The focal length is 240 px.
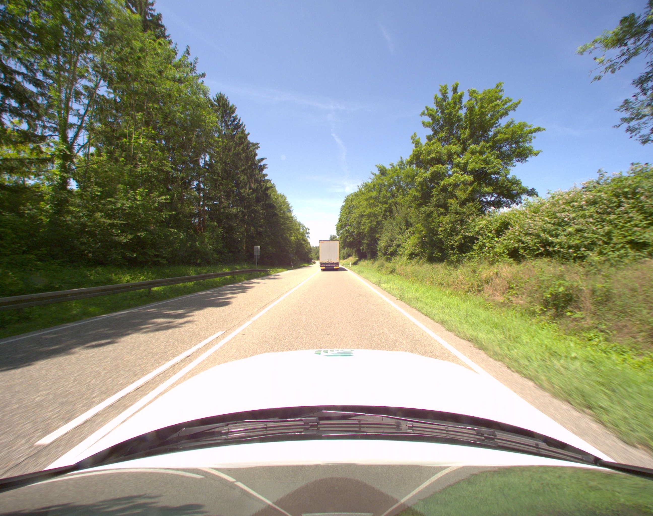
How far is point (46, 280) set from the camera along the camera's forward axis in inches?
349

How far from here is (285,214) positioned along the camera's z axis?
1684 inches

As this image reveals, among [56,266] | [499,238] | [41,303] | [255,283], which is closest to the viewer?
[41,303]

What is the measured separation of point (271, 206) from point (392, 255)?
20.5 metres

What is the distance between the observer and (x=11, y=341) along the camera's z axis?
4.86 meters

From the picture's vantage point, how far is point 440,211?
1556cm

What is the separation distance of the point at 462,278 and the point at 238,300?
32.3 feet

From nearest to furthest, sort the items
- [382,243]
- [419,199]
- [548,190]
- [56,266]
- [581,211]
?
[581,211] < [548,190] < [56,266] < [419,199] < [382,243]

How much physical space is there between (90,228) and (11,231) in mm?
2516

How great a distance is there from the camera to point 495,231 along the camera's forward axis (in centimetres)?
1206

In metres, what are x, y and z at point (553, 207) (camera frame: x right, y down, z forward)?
(8.30, -1.79, 9.11)

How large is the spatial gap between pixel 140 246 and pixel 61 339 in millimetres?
11995

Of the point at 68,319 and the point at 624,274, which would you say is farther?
the point at 68,319

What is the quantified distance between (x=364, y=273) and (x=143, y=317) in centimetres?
1891

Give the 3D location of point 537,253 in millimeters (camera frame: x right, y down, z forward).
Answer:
(7518, -120, 8914)

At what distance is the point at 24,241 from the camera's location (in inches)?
391

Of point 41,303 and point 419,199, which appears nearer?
point 41,303

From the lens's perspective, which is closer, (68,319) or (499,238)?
(68,319)

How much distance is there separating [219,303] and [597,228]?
12.4 metres

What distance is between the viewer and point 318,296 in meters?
10.2

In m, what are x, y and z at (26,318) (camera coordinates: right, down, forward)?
(-7.42, 1.49, 5.96)

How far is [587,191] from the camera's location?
8552 mm

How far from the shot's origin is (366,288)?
1298cm
